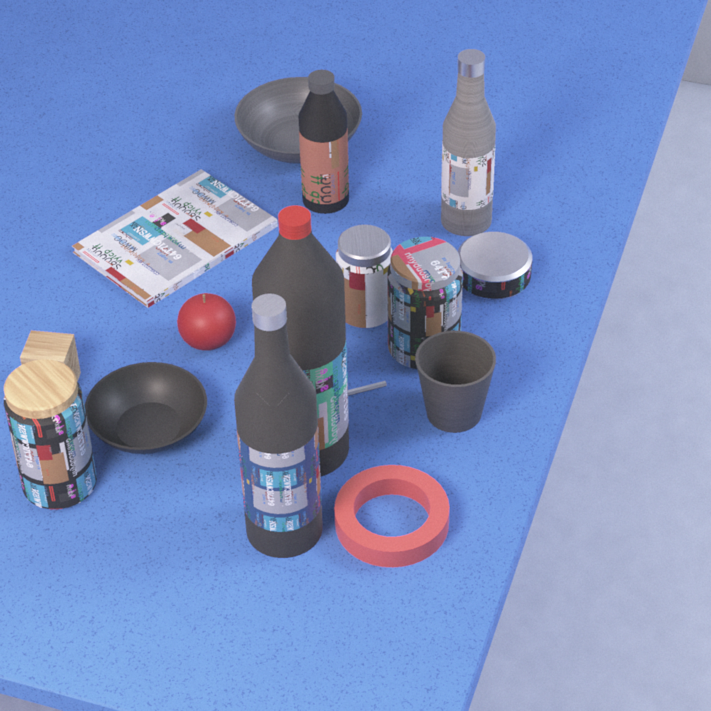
Q1. At what distance from the camera does the book near (x=174, y=237) appear? Roughly is fine.
A1. Maybe 210 cm.

Q2. At what distance from the camera does the jar near (x=50, y=434) appear? Roughly is fine.
A2. Maybe 174 cm.

Q3. At what distance from the camera does the can near (x=495, y=265) appear? Roughly is fine.
A3. Maybe 202 cm.

Q4. At what distance from the camera does the cup near (x=455, y=368) appear? Roughly is fine.
A4. Maybe 190 cm.

Q5. At what distance from the camera does pixel (x=253, y=465) appear? Roughly is fine.
A5. Maybe 169 cm.

Q6. At what distance from the camera does pixel (x=274, y=519) appear? Roughly is fine.
A6. Maybe 173 cm.

